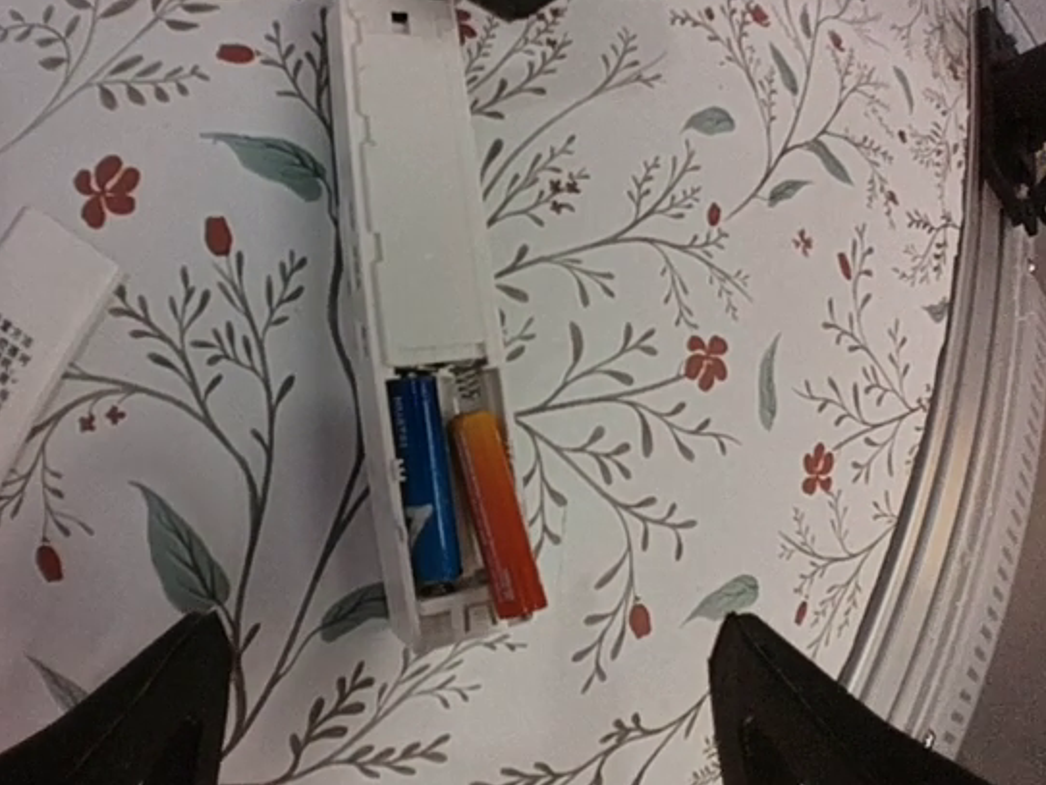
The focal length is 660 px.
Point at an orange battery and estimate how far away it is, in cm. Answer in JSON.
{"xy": [510, 566], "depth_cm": 12.1}
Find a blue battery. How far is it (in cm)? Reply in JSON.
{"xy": [421, 440], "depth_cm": 12.8}
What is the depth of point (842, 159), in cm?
23.7
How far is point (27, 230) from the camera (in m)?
0.121
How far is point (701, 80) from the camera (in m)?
0.211
